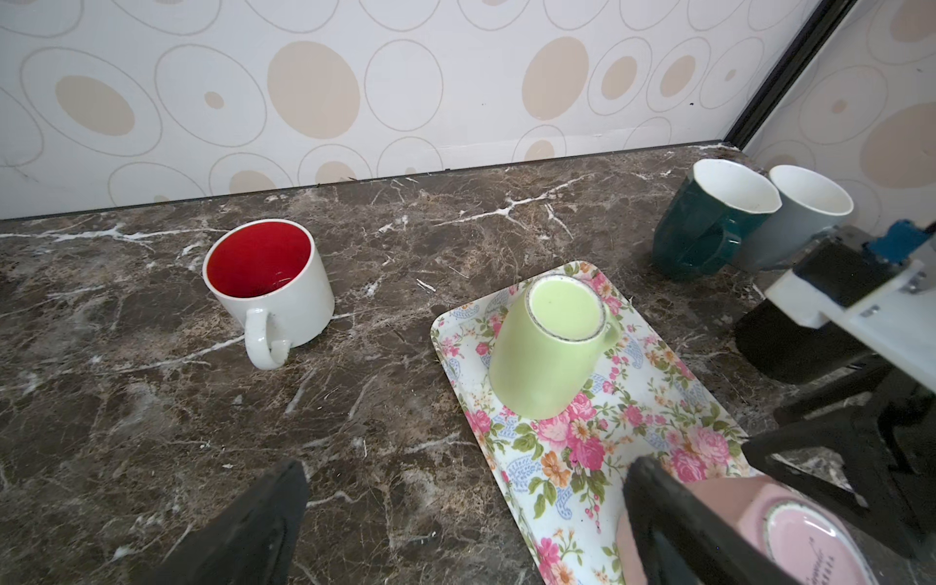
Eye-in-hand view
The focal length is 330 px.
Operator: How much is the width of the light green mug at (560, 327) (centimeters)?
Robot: I'd put it at 7.3cm.
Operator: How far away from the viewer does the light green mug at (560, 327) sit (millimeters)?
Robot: Close to 222mm.
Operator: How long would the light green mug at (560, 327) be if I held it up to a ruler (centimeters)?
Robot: around 11.8cm
